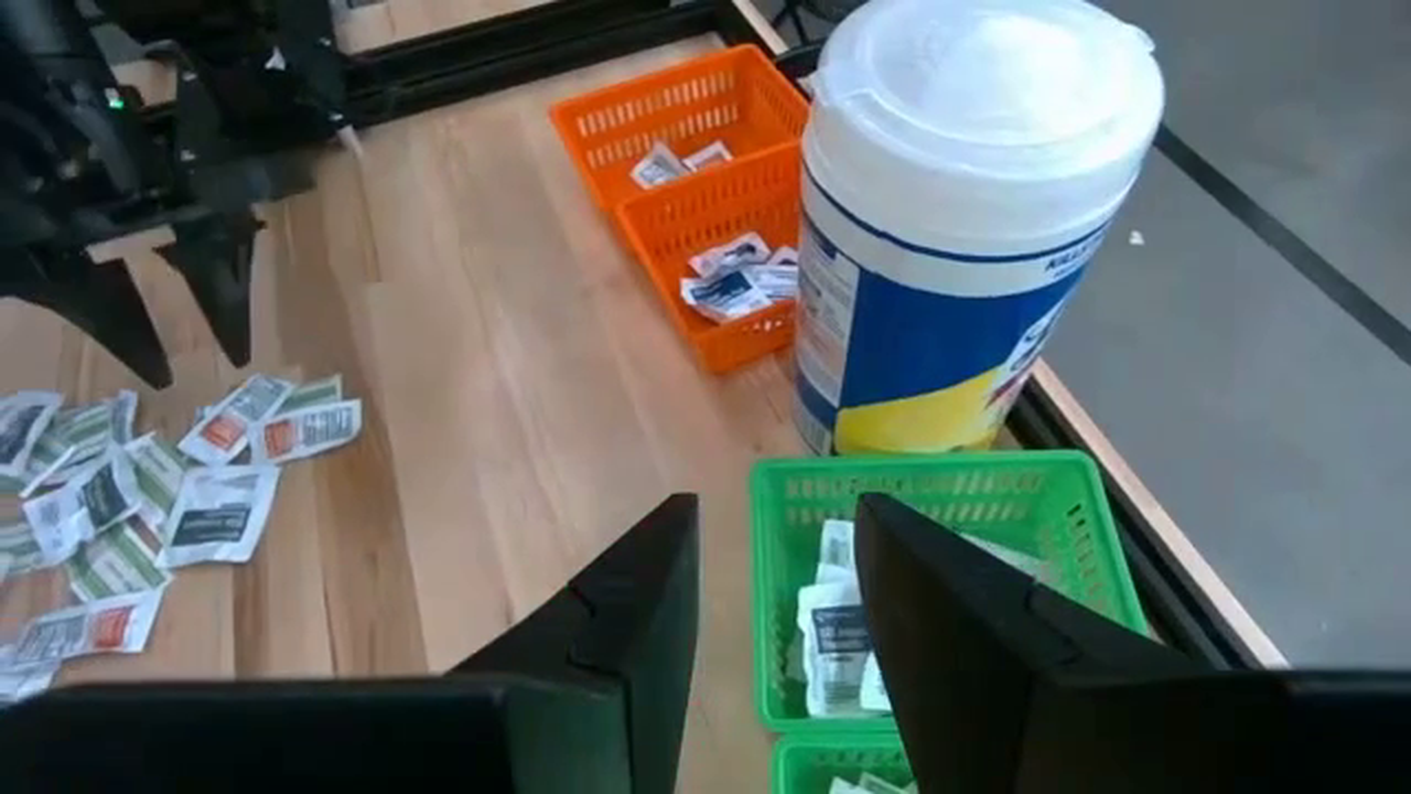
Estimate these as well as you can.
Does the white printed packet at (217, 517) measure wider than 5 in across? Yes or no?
no

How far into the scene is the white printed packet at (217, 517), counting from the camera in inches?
14.8 in

